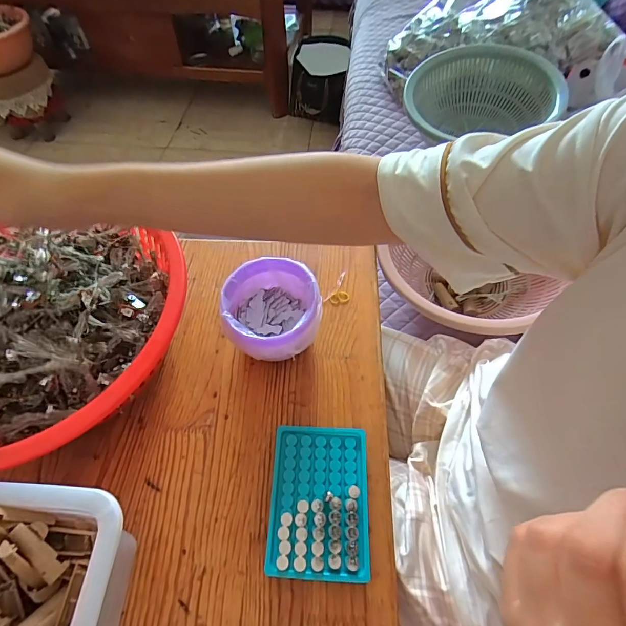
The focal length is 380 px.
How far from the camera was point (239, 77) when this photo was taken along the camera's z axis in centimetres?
153.0

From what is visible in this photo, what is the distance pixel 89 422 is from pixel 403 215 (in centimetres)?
31.6

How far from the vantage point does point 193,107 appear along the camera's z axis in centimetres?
163.8

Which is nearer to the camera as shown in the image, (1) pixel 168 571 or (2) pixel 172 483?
(1) pixel 168 571

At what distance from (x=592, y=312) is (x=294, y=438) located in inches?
11.57

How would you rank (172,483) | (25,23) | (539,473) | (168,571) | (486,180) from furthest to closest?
(25,23) → (172,483) → (168,571) → (539,473) → (486,180)

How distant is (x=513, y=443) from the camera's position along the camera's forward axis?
1.082ft

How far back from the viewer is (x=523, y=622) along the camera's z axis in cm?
15.0

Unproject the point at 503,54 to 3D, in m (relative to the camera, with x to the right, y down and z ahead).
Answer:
(0.370, -0.505, 0.729)

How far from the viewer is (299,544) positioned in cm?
36.7

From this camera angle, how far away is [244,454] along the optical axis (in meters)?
0.424

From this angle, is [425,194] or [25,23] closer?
[425,194]

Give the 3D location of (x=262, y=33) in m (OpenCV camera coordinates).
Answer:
(-0.199, -1.098, 1.440)

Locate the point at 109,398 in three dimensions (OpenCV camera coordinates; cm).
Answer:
(-18.4, 7.6, 34.4)

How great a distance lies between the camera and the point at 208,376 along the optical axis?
0.464 m

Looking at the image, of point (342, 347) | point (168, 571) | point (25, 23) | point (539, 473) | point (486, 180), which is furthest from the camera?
point (25, 23)

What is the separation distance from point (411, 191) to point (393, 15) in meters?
1.209

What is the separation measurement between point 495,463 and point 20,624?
1.265 ft

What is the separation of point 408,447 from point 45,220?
17.83 inches

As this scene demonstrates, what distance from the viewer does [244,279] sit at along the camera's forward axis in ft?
1.499

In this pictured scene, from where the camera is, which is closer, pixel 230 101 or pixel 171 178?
pixel 171 178

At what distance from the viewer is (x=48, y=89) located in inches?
54.68

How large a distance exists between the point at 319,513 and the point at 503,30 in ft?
3.082
